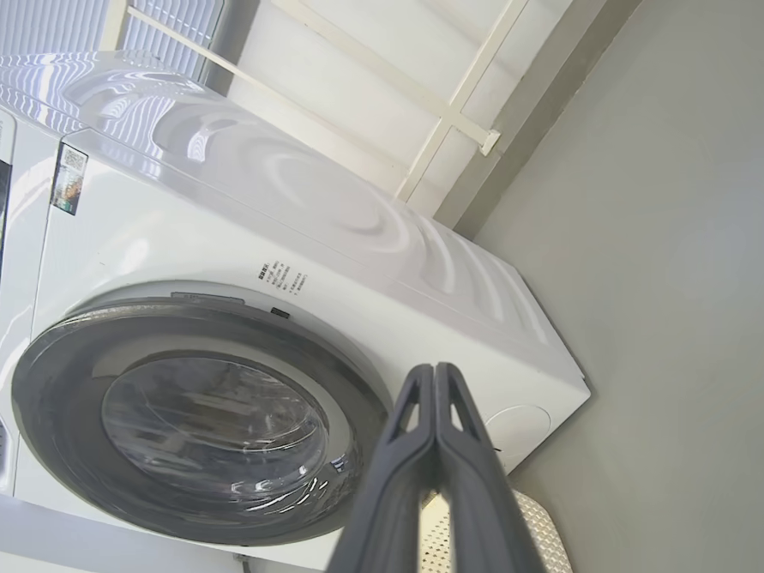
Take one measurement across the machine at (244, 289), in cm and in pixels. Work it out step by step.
Physical size ≈ 60.2 cm
Edge pixels: (189, 540), (280, 131)
Size in pixels = sqrt((280 - 189)^2 + (540 - 131)^2) = 419 px
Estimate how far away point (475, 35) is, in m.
1.056
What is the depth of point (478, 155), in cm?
117.9
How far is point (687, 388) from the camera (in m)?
0.486
